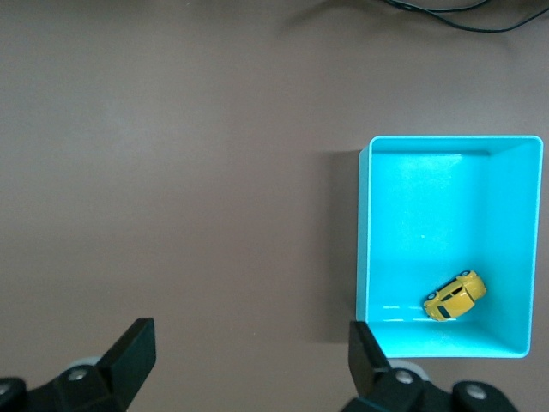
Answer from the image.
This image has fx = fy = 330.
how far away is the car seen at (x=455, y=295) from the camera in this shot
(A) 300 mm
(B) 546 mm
(B)
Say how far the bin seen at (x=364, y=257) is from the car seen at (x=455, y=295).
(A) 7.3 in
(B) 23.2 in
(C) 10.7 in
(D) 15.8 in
(A)
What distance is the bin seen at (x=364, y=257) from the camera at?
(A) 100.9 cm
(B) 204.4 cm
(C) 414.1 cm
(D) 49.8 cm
(D)
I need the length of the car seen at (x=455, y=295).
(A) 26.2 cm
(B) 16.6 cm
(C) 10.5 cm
(C)
